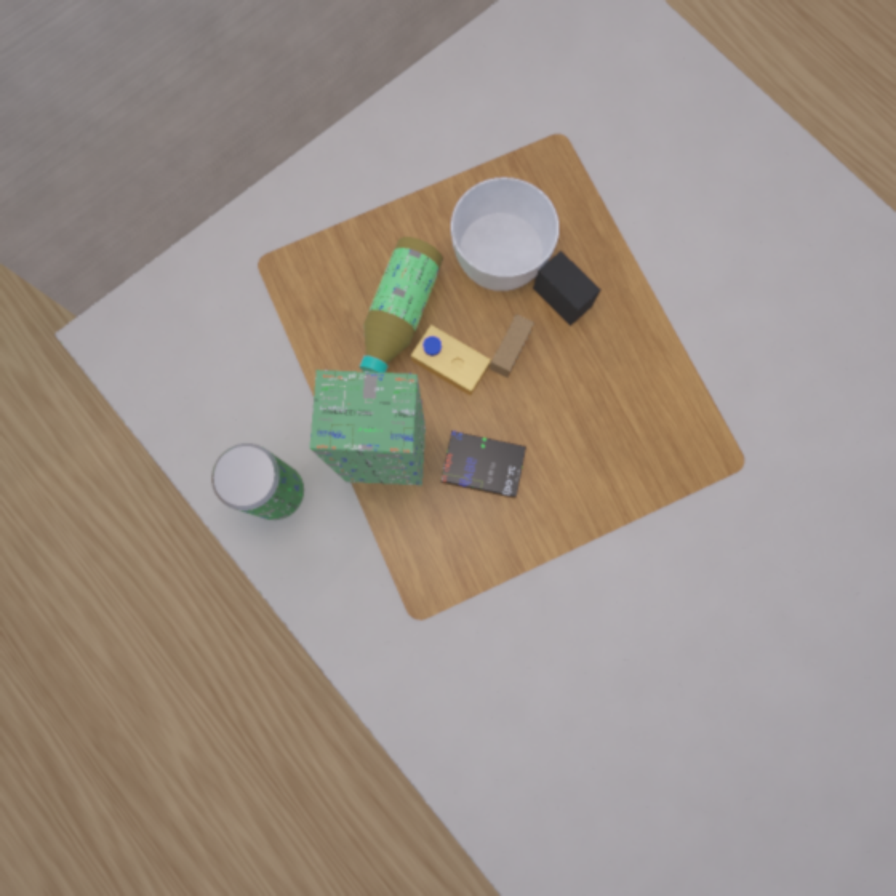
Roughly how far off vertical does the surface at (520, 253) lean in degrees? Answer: 90
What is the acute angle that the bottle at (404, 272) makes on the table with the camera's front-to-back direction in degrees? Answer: 21
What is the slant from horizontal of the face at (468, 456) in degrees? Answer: 0
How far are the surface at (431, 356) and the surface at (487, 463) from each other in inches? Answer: 5
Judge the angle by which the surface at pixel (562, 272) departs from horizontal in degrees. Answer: 0
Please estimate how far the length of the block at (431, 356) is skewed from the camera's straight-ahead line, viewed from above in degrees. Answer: 58
